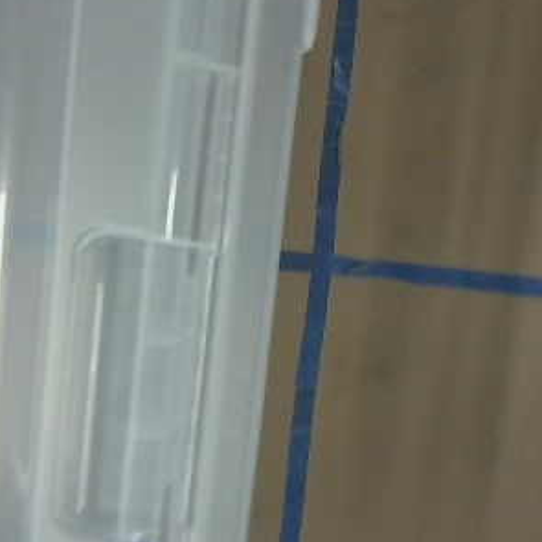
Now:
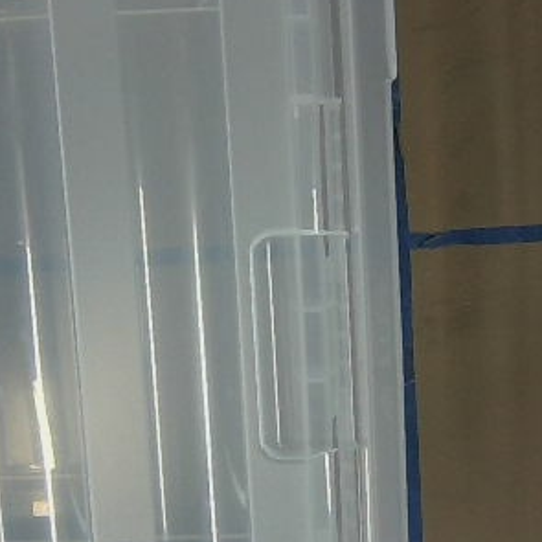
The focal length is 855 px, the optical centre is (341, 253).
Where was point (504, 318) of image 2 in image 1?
[428, 374]
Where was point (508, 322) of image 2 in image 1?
[432, 379]
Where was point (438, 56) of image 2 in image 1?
[403, 52]
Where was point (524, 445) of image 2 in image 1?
[427, 524]
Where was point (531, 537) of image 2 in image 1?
out of view
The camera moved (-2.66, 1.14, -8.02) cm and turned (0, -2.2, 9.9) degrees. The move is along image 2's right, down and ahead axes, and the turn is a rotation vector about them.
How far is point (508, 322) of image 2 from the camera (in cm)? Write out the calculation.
In image 1: (432, 379)
Lens distortion: small
Corrected for the turn = (432, 379) rotated by (0, 2.2, -9.9) degrees = (486, 359)
Shift in y = 359 − 322 = 37 px
Pixels from centre = 359 − 253 = 106 px
Depth = (focal length × move down − pixels from centre × move ahead) / shift = (855 × 1.14 − 106 × (-8.02)) / 37 = (974.7 − (-850.12)) / 37 = 1824.82 / 37 = 49.3 cm
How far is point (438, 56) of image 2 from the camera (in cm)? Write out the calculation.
In image 1: (403, 52)
Lens distortion: small
Corrected for the turn = (403, 52) rotated by (0, 2.2, -9.9) degrees = (400, 41)
Shift in x = 400 − 438 = -38 px
Pixels from centre = 400 − 341 = 59 px
Depth = (focal length × move right − pixels from centre × move ahead) / shift = (855 × (-2.66) − 59 × (-8.02)) / (-38) = (-2274.3 − (-473.18)) / (-38) = -1801.12 / (-38) = 47.4 cm
